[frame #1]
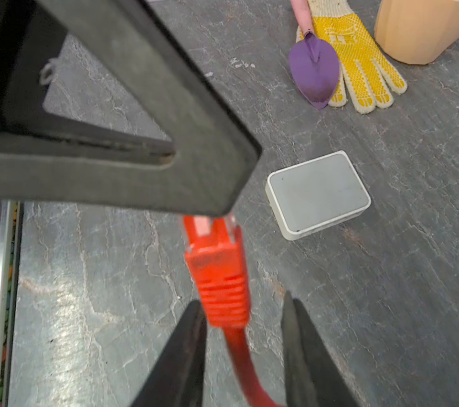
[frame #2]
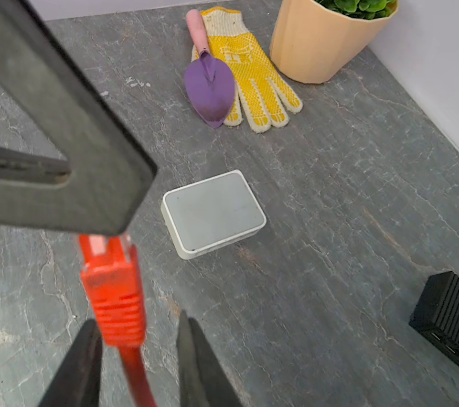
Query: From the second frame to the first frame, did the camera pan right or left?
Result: left
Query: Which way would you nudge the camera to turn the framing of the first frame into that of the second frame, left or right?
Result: right
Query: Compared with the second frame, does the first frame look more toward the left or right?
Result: left
